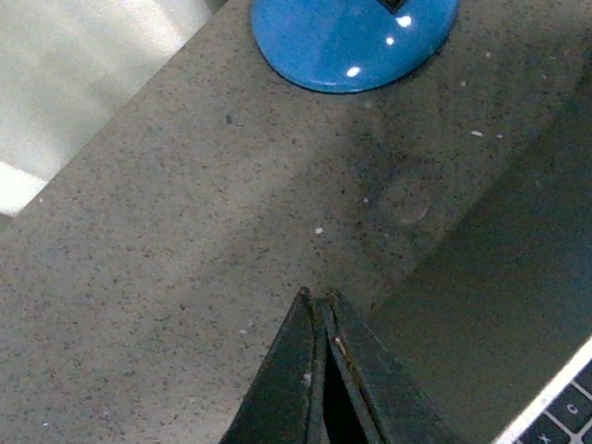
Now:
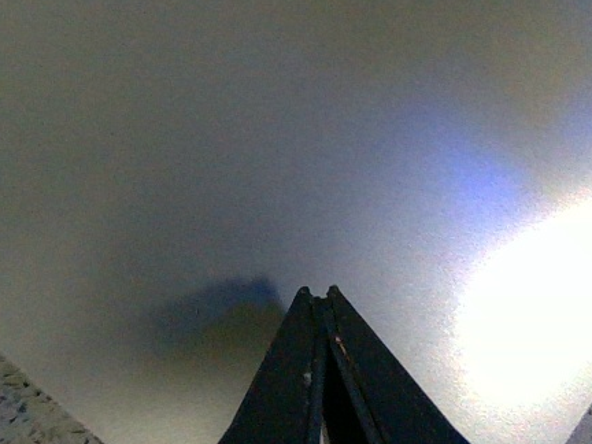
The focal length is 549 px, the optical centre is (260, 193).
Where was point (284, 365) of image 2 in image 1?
on the gripper
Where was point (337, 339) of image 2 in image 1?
on the gripper
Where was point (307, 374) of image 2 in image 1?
on the gripper
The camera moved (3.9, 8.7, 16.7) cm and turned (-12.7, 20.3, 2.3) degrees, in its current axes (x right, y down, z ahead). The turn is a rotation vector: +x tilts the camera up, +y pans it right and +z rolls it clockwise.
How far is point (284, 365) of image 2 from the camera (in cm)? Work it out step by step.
Match in image 1: it moves with the camera, so can't triangulate
Depth by eye ≈ 7.6 cm
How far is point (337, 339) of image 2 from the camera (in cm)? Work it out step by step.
Match in image 1: it moves with the camera, so can't triangulate
Depth by eye ≈ 8.3 cm
